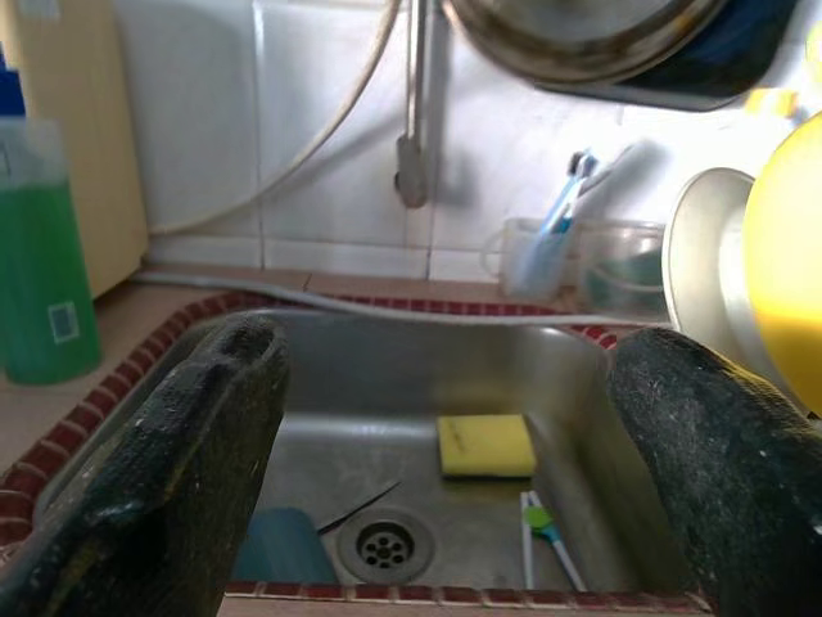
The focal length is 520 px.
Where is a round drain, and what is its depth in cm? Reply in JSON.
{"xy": [383, 545], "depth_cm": 45.4}
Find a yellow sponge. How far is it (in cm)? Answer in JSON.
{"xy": [478, 444], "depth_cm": 53.2}
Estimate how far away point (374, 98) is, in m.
0.53
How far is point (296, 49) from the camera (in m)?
0.51
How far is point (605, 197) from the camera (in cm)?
58.1
